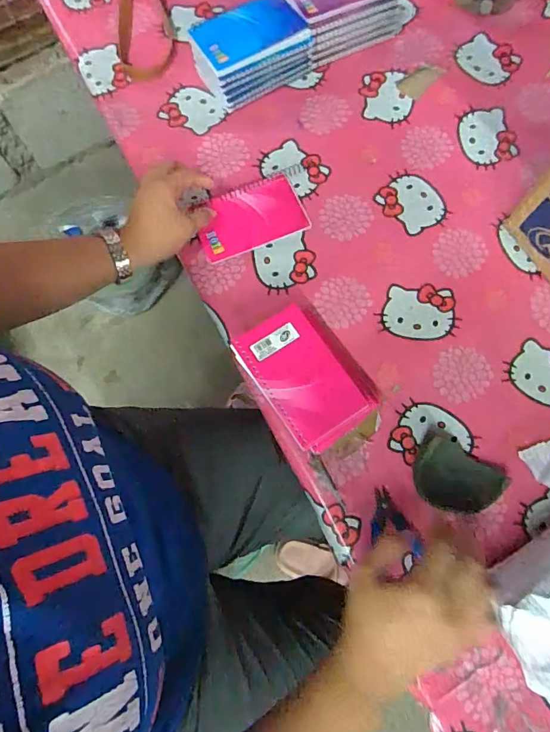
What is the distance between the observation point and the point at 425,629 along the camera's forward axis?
322mm

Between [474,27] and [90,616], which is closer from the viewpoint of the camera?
[90,616]

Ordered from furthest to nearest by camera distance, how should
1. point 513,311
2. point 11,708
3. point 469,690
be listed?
point 513,311
point 469,690
point 11,708

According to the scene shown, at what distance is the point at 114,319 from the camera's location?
1.277 metres

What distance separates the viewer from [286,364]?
18.02 inches

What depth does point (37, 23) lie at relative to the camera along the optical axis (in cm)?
82.4

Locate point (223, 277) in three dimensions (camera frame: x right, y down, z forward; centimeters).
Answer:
(-6.2, -10.6, 53.2)

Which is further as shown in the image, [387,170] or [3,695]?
[387,170]

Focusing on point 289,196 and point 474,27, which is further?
point 474,27

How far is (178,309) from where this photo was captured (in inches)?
49.81

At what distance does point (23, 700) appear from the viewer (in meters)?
0.187

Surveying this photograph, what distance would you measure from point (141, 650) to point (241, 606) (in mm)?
336

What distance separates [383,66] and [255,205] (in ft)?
0.911

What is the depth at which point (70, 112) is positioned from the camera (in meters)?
0.947

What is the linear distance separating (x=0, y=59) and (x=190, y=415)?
2.639ft

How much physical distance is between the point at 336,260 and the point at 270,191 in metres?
0.122

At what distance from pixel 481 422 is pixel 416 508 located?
0.392 feet

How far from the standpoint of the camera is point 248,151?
22.82 inches

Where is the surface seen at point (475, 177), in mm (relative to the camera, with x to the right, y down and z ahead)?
(255, -240, 579)

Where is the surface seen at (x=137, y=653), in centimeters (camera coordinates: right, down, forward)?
(-7.3, 15.2, 23.5)

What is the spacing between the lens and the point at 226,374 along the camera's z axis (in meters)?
1.208

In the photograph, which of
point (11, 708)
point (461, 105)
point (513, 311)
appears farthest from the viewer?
point (461, 105)

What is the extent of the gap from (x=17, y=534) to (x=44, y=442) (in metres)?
0.051
